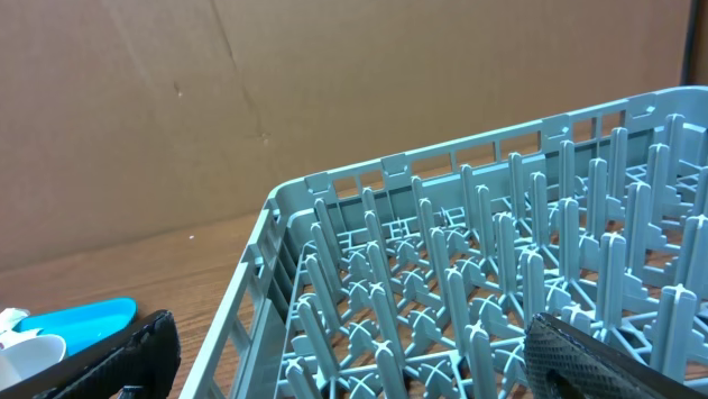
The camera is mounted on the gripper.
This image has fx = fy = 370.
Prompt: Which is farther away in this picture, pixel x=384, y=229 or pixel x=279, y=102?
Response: Pixel x=279, y=102.

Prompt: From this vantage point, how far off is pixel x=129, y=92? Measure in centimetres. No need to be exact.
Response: 55 cm.

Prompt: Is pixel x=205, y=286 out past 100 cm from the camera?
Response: No.

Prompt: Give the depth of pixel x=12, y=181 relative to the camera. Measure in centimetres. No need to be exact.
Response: 62 cm.

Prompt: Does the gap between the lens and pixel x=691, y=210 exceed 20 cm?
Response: Yes.

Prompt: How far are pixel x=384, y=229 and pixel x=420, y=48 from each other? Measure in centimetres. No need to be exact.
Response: 27 cm.

